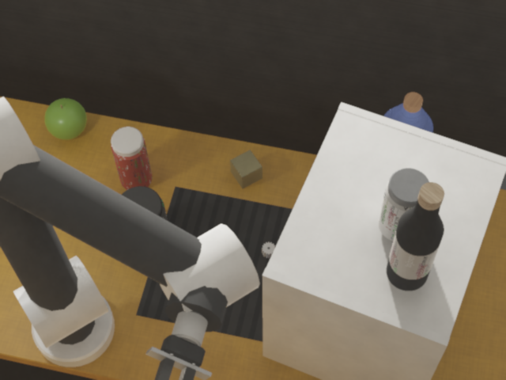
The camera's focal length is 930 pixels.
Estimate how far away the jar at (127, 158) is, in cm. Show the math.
Actual size: about 6.0 cm
Endpoints: (115, 161), (147, 154)
Size in the image = sqrt((147 - 115)^2 + (161 - 154)^2) = 33 px
Distance from the camera = focal length * actual size / size in the image = 930 * 6.0 / 33 = 169.1 cm
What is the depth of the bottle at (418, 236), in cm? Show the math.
Actual size: about 5.7 cm
Endpoints: (397, 229), (439, 243)
Size in the image = sqrt((439 - 397)^2 + (243 - 229)^2) = 44 px
Distance from the camera = focal length * actual size / size in the image = 930 * 5.7 / 44 = 120.5 cm
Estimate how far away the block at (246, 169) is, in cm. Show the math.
Actual size: about 6.0 cm
Endpoints: (238, 155), (253, 182)
Size in the image = sqrt((253 - 238)^2 + (182 - 155)^2) = 31 px
Distance from the camera = focal length * actual size / size in the image = 930 * 6.0 / 31 = 180.0 cm
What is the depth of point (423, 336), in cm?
128.2
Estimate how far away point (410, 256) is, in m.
1.222
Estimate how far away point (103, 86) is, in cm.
230.1
